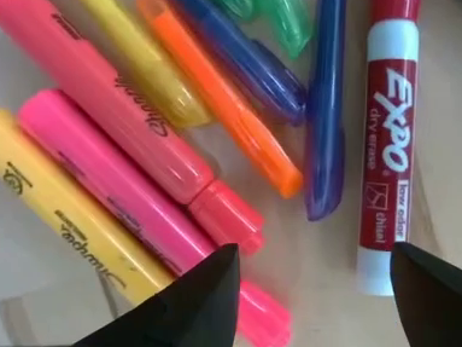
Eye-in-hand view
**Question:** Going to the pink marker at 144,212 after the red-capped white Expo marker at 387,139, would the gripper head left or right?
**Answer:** left

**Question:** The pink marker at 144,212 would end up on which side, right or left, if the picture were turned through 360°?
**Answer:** left

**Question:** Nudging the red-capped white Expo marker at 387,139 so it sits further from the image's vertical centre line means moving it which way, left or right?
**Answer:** right

